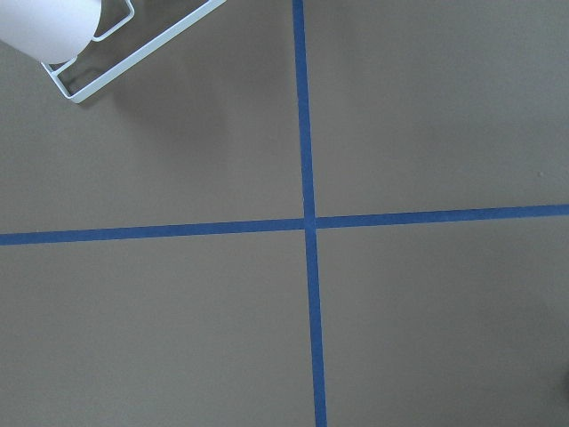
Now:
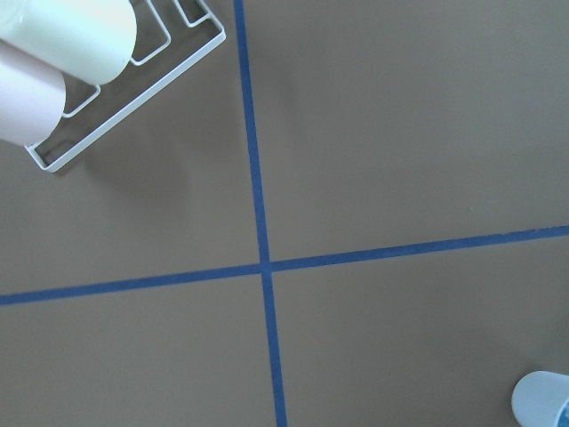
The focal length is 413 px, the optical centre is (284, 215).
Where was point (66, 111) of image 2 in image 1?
[96, 35]
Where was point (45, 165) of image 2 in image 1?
[69, 94]
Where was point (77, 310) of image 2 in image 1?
[100, 257]
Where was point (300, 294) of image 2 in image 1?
[346, 256]
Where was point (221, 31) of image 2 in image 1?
out of view
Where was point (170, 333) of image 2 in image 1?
[201, 288]
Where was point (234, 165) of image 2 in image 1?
[280, 108]
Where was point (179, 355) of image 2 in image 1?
[209, 313]
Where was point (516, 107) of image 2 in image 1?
out of view
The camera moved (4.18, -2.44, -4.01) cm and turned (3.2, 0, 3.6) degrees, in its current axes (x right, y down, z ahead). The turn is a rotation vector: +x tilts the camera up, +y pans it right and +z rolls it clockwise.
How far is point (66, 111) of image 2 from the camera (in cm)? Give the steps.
Match in image 1: (96, 35)
Lens distortion: small
Without the rotation = (96, 35) rotated by (-3.2, 0, -3.6) degrees = (90, 74)
Disparity in y = 74 - 111 = -37 px
Pixels from centre = 74 - 215 = -141 px
Depth = (focal length * move down - pixels from centre * move ahead) / disparity = (413 * (-2.44) - (-141) * (-4.01)) / (-37) = (-1007.72 - 565.41) / (-37) = -1573.13 / (-37) = 42.5 cm
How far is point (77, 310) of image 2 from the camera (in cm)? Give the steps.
Match in image 1: (100, 257)
Lens distortion: small
Without the rotation = (100, 257) rotated by (-3.2, 0, -3.6) degrees = (102, 292)
Disparity in x = 102 - 77 = 25 px
Pixels from centre = 102 - 284 = -182 px
Depth = (focal length * move right - pixels from centre * move ahead) / disparity = (413 * 4.18 - (-182) * (-4.01)) / 25 = (1726.34 - 729.82) / 25 = 996.52 / 25 = 39.9 cm
